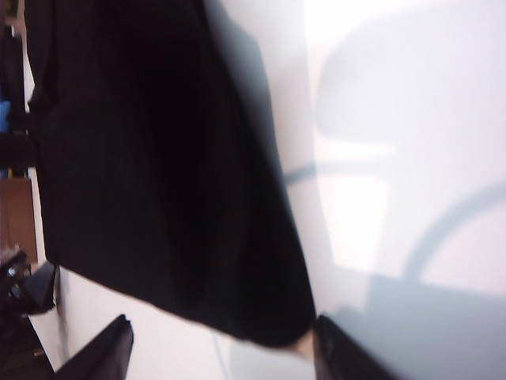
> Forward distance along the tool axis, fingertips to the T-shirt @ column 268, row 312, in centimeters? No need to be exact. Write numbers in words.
Two centimetres.
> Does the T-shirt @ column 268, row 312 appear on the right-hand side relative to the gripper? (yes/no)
Yes.
